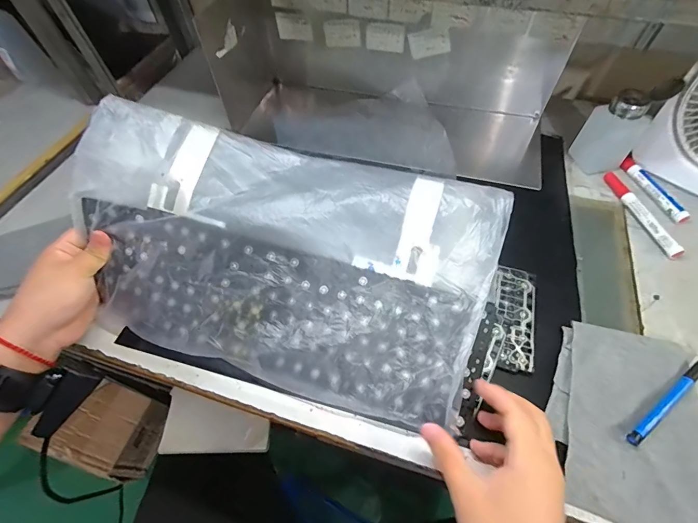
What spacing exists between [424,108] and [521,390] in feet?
1.519

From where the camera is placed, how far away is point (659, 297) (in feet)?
1.344

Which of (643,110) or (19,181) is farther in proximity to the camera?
(19,181)

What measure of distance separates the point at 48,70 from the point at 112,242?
52.2 centimetres

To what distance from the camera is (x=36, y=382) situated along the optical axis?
13.20 inches

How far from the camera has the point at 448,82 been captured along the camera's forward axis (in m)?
0.727

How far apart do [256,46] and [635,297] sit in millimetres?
655

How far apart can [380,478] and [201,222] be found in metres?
0.972

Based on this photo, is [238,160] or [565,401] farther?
[238,160]

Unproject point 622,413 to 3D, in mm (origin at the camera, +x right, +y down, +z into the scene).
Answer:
(253, 141, 333)

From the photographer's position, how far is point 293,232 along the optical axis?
0.360 m

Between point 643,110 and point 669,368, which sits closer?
point 669,368

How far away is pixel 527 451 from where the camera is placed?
25.6 centimetres

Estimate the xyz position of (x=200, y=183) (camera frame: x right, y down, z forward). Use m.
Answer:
(-0.153, -0.080, 0.371)

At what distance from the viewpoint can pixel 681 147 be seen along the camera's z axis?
473mm

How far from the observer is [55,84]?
2.214 feet

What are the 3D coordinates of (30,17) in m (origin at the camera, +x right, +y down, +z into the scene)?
(-0.484, -0.371, 0.548)

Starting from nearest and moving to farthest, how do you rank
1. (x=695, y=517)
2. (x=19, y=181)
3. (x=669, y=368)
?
(x=695, y=517), (x=669, y=368), (x=19, y=181)

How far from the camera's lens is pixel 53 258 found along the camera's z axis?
13.82 inches

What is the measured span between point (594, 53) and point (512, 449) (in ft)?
2.285

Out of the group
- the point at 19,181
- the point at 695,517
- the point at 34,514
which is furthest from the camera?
the point at 34,514

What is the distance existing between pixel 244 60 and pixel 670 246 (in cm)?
65.5

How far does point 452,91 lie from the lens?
775mm
